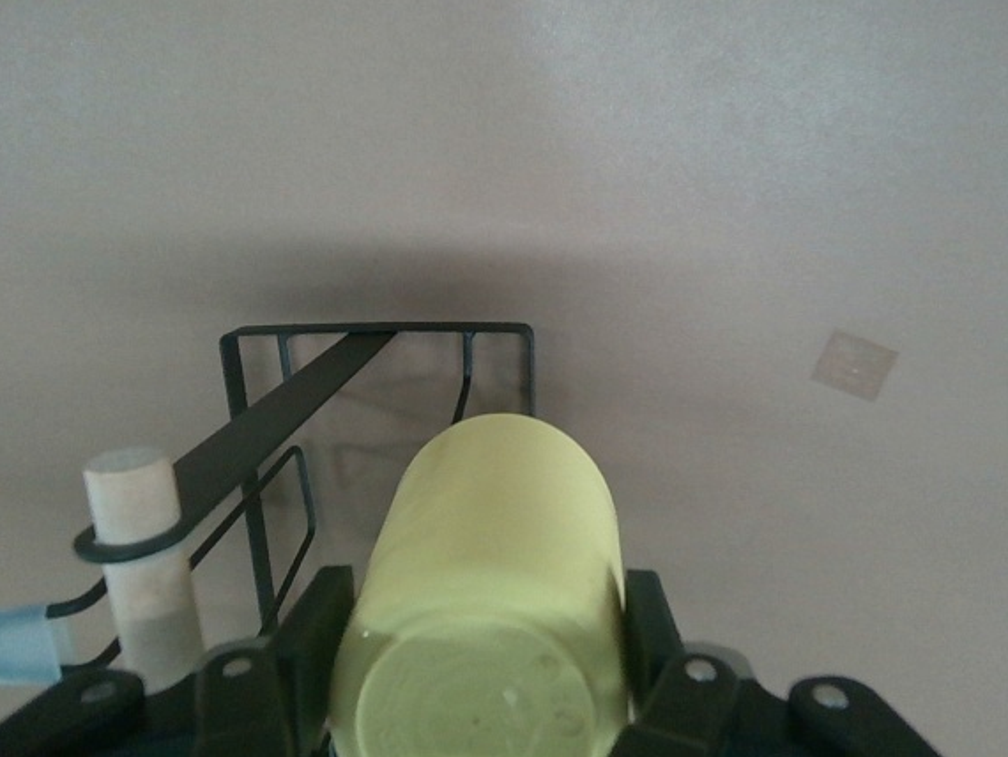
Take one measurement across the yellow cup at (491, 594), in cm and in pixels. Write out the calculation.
Actual size ~ 5.3 cm
Endpoints: (359, 594), (621, 594)
Size in the image = 621 - 359 = 262 px
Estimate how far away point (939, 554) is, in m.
0.30
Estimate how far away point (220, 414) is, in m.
0.30
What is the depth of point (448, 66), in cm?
26.2
